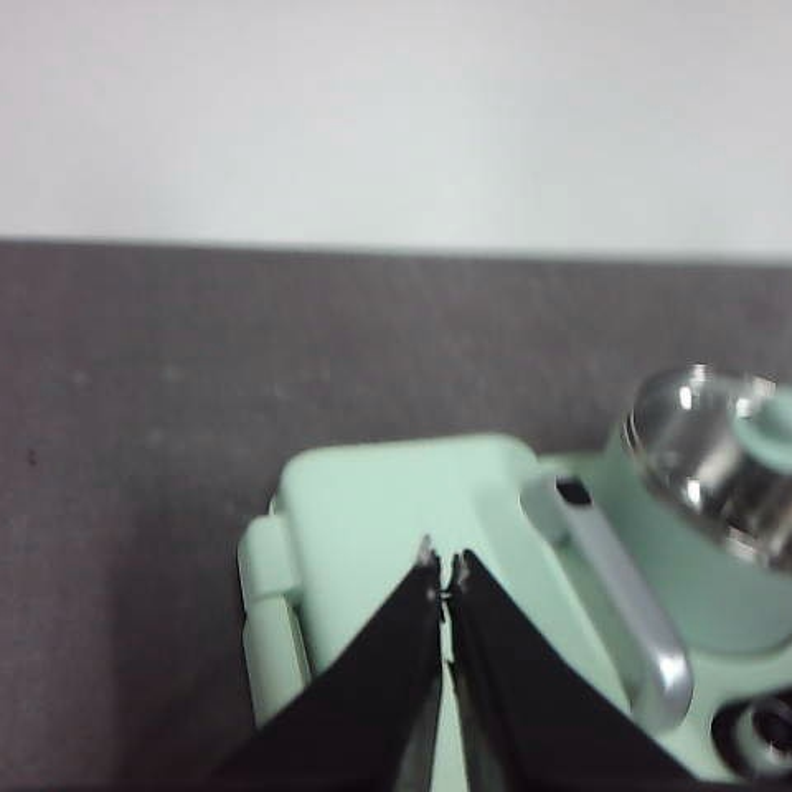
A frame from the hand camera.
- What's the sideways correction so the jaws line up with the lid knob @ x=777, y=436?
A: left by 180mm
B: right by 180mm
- B
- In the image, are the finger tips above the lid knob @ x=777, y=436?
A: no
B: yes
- A
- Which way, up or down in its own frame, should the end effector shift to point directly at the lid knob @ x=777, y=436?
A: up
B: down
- B
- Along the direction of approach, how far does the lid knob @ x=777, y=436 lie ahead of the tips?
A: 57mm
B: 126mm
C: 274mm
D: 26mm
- C
